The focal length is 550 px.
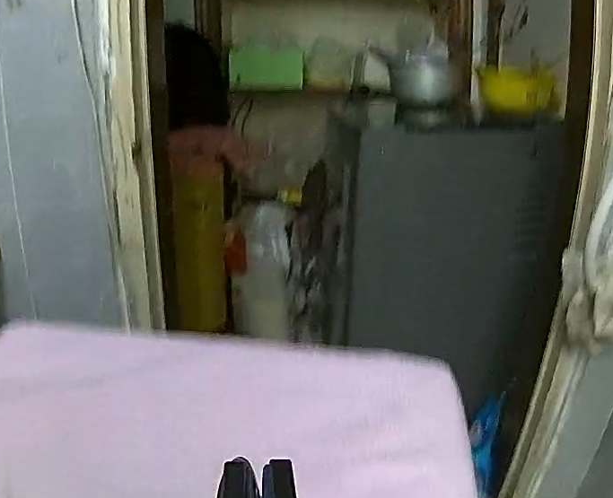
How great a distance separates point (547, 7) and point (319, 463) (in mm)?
1320

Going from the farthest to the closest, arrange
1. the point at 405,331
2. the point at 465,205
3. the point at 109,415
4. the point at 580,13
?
the point at 405,331 → the point at 465,205 → the point at 580,13 → the point at 109,415

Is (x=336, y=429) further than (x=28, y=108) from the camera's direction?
No

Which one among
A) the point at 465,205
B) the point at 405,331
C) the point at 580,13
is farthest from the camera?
the point at 405,331

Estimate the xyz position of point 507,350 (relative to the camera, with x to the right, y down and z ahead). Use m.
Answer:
(0.497, 0.233, 1.277)

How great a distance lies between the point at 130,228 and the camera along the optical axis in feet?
2.579

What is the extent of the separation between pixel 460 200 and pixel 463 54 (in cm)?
90.5

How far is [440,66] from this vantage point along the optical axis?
1327mm

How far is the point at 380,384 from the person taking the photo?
0.470 m

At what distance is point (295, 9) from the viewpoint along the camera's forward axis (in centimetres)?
189.8

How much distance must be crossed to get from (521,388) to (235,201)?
113.0cm

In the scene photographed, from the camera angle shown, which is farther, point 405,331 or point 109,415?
point 405,331

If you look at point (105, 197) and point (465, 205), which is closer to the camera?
point (105, 197)

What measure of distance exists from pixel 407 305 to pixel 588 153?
0.568 meters

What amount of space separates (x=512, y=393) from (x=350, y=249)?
1.531 ft

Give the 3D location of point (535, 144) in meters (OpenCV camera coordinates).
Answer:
(0.491, -0.237, 1.105)

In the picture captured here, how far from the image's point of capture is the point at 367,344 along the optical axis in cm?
124.8

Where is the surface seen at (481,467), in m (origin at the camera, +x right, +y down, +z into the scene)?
(0.384, 0.448, 1.069)

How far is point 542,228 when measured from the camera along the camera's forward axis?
1.167 metres

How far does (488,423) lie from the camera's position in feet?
3.841

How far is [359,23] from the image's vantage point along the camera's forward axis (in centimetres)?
191.6

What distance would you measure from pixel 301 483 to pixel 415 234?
85.0 centimetres

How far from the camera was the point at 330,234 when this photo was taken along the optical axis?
1.512m
